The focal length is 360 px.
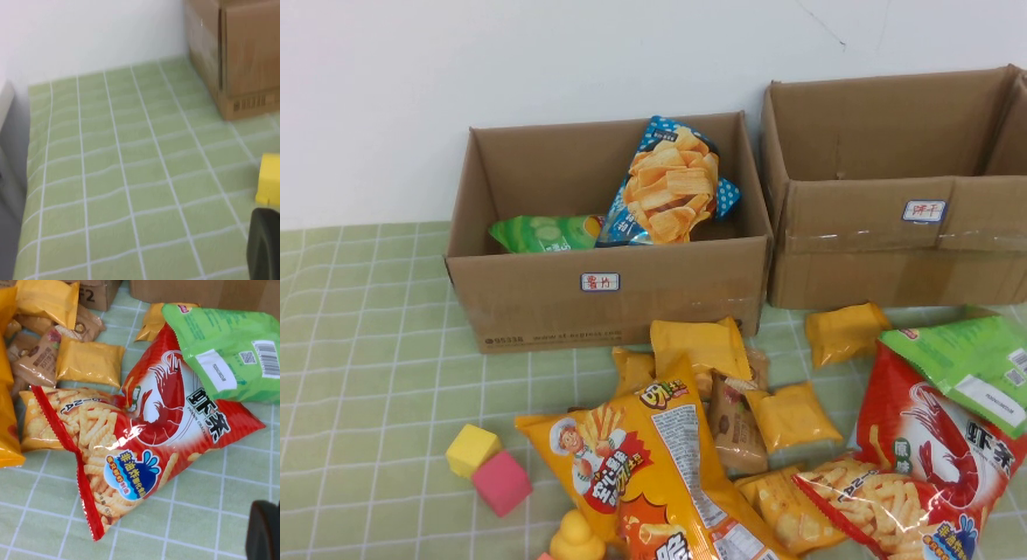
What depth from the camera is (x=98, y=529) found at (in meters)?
0.350

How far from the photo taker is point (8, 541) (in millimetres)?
365

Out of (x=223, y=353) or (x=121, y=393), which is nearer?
(x=223, y=353)

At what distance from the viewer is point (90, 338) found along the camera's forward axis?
50.5 centimetres

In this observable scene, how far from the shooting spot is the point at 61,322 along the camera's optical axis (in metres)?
0.485

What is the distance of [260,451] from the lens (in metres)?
0.424

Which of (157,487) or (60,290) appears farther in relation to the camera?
(60,290)

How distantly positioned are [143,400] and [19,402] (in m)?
0.173

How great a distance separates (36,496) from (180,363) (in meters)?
0.211

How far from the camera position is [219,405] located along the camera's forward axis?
1.281 feet

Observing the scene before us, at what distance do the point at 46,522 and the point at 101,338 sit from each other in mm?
269

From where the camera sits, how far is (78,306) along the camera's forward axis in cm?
51.7

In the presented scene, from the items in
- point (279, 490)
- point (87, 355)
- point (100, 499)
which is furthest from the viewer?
point (87, 355)

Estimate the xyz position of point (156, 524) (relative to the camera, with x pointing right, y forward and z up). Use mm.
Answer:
(17, 377, -109)

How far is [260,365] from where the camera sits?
0.364 metres

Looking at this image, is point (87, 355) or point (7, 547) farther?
point (87, 355)

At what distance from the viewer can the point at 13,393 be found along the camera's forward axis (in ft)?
1.461

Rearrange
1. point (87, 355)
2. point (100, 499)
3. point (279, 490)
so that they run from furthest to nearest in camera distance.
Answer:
point (87, 355) → point (279, 490) → point (100, 499)

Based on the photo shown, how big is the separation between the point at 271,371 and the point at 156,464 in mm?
149

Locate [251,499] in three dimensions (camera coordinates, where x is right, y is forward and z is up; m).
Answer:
(0.120, 0.394, -0.085)

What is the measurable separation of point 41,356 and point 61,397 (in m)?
0.127

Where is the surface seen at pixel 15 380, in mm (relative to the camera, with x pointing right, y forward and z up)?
(-155, 455, 50)

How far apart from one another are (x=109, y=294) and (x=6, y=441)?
28.6 cm
